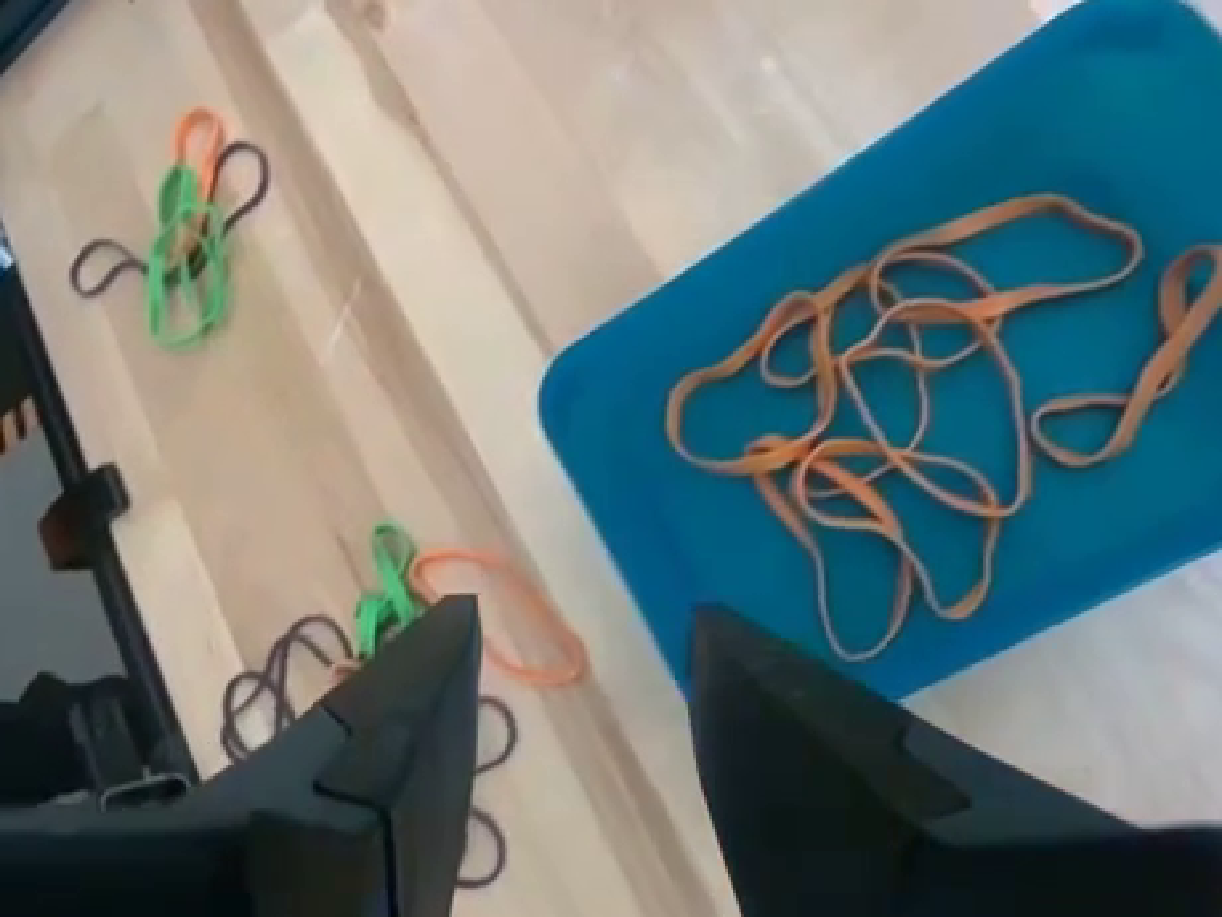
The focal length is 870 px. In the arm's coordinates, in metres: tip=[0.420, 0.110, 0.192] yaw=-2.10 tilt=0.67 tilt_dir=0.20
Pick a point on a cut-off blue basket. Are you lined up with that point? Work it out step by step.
Cut-off blue basket: pixel (1122, 118)
Spot straight below the gripper: (821, 604)
Offset right in the picture ≈ 0.088 m
Offset up in the picture ≈ 0.133 m
Picture right, in the arm's axes = (cos(yaw), sin(yaw)) = (cos(-2.10), sin(-2.10)) = (-0.505, -0.863)
Picture up, in the arm's axes = (-sin(yaw), cos(yaw)) = (0.863, -0.505)
Move = offset right × picture right + offset up × picture up = 0.088 × (-0.505, -0.863) + 0.133 × (0.863, -0.505) = (0.070, -0.143) m
Goal = tip + move = (0.420, 0.110) + (0.070, -0.143) = (0.490, -0.033) m
Distance to move = √(0.070² + (-0.143)²) = 0.159 m
Lined up (within 0.02 m)? 0.159 ≥ 0.02, so no
